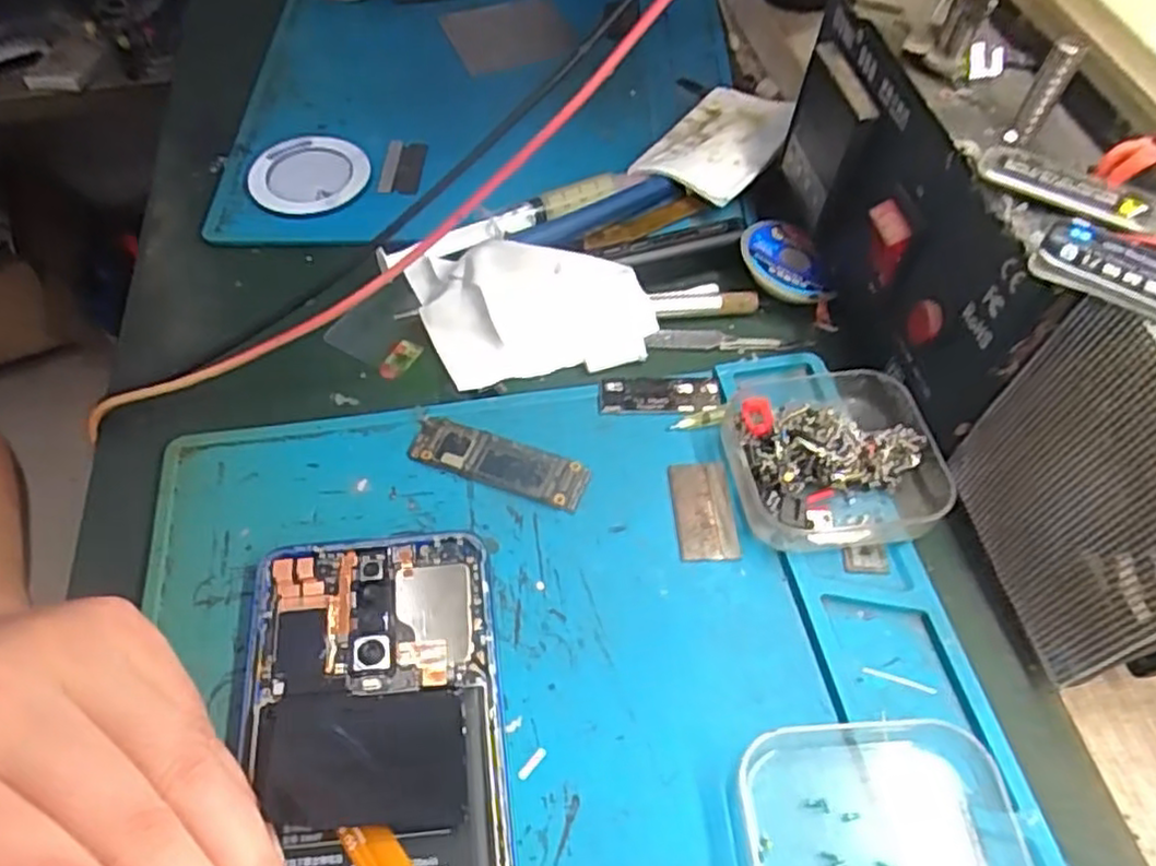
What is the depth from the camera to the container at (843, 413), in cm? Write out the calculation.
Opposite edges: (725, 462), (945, 462)
Physical size across the line of sight ≈ 7.3 cm
Size in pixels = 945 - 725 = 220 px
Focal length ≈ 750 px
Depth = focal length · physical size / size in pixels = 750 · 7.3 / 220 = 24.9 cm
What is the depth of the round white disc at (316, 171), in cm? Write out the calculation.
Opposite edges: (245, 185), (371, 167)
Physical size across the line of sight ≈ 6.0 cm
Size in pixels = √((371 - 245)² + (185 - 167)²) = 127 px
Depth = focal length · physical size / size in pixels = 750 · 6.0 / 127 = 35.4 cm
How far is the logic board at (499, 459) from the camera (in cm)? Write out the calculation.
Opposite edges: (415, 435), (583, 491)
Physical size across the line of sight ≈ 6.3 cm
Size in pixels = √((583 - 415)² + (491 - 435)²) = 177 px
Depth = focal length · physical size / size in pixels = 750 · 6.3 / 177 = 26.7 cm
